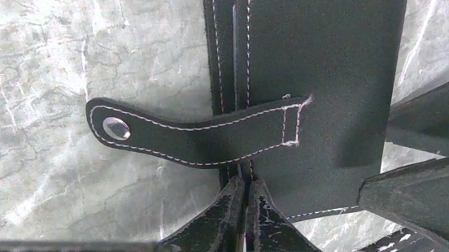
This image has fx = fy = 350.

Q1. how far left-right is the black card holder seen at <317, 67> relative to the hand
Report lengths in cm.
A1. right: 2.7 centimeters

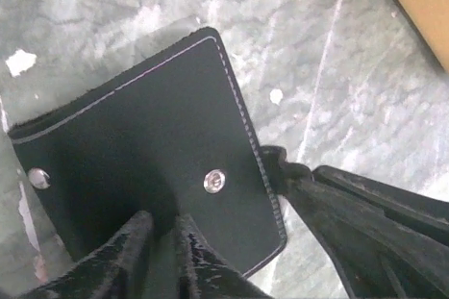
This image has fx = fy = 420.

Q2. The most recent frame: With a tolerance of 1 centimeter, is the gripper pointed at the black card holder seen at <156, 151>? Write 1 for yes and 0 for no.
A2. 0

